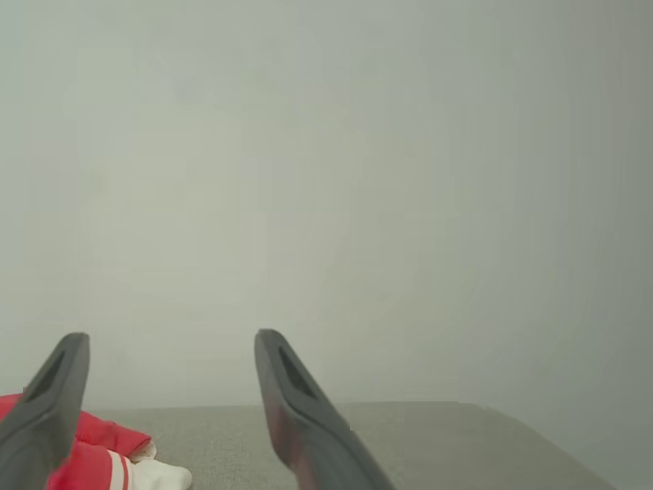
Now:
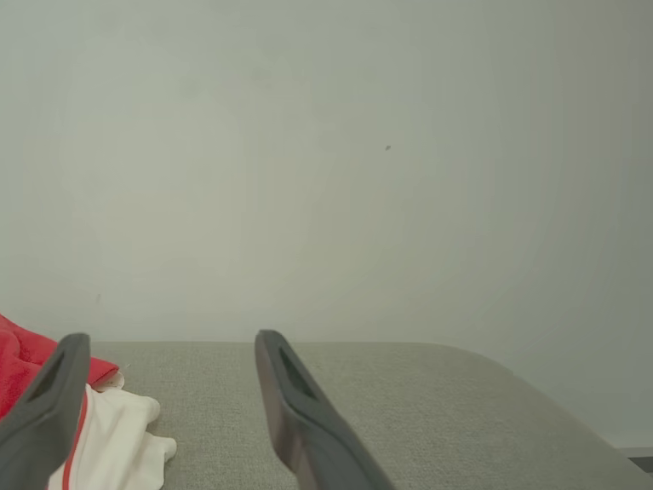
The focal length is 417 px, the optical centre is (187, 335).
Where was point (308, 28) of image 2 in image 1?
[309, 124]
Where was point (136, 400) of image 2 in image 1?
[170, 471]
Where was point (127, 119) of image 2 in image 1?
[150, 207]
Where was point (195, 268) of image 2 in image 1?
[215, 335]
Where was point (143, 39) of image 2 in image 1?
[164, 141]
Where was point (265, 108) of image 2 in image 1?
[274, 193]
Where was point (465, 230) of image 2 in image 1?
[470, 291]
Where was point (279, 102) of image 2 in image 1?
[286, 187]
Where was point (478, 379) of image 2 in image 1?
[493, 438]
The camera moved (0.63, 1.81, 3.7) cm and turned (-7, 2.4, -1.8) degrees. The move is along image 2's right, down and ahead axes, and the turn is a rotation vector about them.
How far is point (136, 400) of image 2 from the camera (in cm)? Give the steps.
Same point in image 1: (170, 471)
Lens distortion: small
With the camera's turn undone = (170, 471) rotated by (7, -2.4, 1.8) degrees = (150, 416)
Parallax in y = 416 - 400 = 16 px
Pixels from centre = 416 - 335 = 81 px
Depth = (focal length * move down - pixels from centre * move ahead) / parallax = (417 * 1.81 - 81 * 3.7) / 16 = (754.77 - 299.7) / 16 = 455.07 / 16 = 28.4 cm
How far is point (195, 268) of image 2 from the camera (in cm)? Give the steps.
Same point in image 1: (215, 335)
Lens distortion: small
With the camera's turn undone = (215, 335) rotated by (7, -2.4, 1.8) degrees = (198, 284)
Parallax in y = 284 - 268 = 16 px
Pixels from centre = 284 - 335 = -51 px
Depth = (focal length * move down - pixels from centre * move ahead) / parallax = (417 * 1.81 - (-51) * 3.7) / 16 = (754.77 - (-188.7)) / 16 = 943.47 / 16 = 59.0 cm
